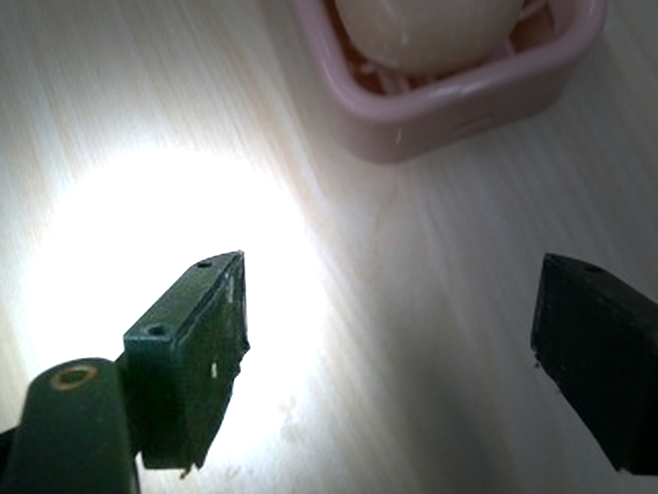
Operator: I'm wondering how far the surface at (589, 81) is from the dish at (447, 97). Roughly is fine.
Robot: 0.07 m
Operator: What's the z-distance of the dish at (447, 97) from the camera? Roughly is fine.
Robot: 0.12 m
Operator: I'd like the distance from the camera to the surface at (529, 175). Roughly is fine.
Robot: 0.15 m
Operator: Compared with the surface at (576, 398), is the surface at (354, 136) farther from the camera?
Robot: Yep
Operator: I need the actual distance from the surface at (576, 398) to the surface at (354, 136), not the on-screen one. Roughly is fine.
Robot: 0.10 m
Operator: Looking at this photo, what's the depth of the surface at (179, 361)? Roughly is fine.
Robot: 0.07 m
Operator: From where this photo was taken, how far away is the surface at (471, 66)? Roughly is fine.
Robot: 0.13 m
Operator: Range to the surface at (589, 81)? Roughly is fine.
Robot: 0.15 m
